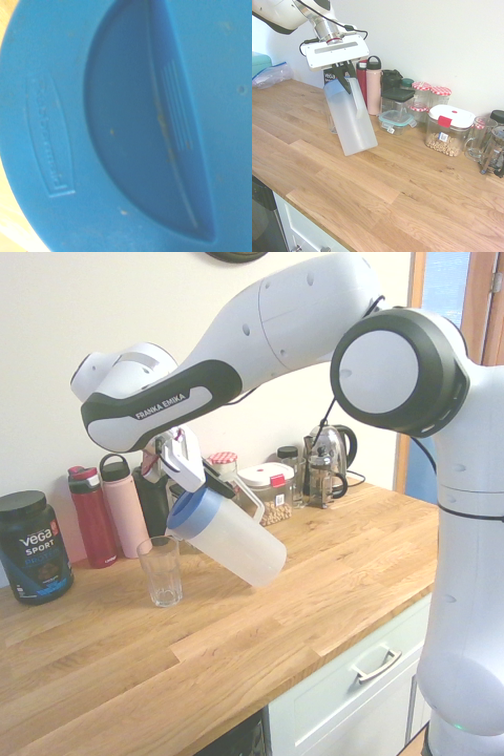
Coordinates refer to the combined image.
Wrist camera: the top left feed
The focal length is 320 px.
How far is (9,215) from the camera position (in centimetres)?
44.7

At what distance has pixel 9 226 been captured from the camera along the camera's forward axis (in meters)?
0.462

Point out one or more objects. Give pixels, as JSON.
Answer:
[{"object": "blue lid", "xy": [147, 126]}]

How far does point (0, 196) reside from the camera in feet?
1.397

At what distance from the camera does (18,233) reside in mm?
476
